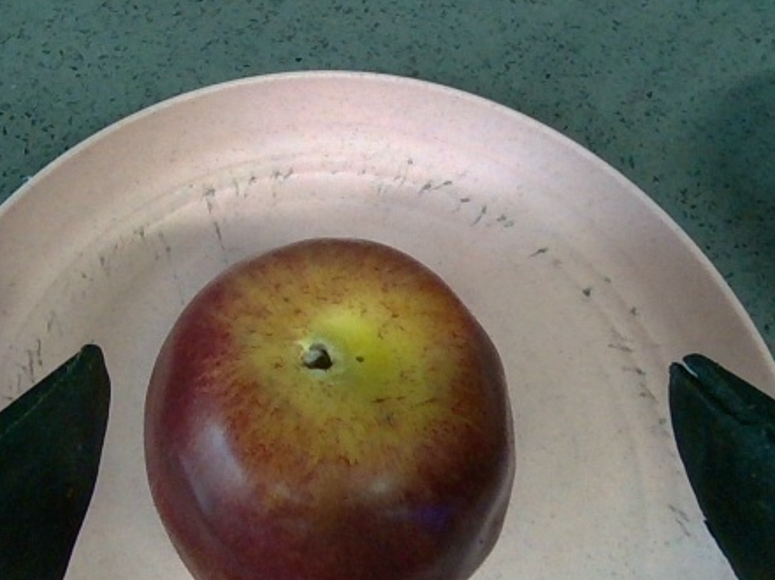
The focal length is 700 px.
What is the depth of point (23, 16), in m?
0.26
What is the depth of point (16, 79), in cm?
24.1
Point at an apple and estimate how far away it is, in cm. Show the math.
Position in the image: (331, 420)
Opposite edges: (144, 438), (512, 438)
Size in the image = 512 − 144 = 368 px
Physical size ≈ 6.6 cm
Distance from the camera = focal length × physical size ÷ size in the image = 700 × 6.6 ÷ 368 = 12.6 cm
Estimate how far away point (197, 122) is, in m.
0.21
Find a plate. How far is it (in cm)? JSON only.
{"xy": [593, 292], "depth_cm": 20.8}
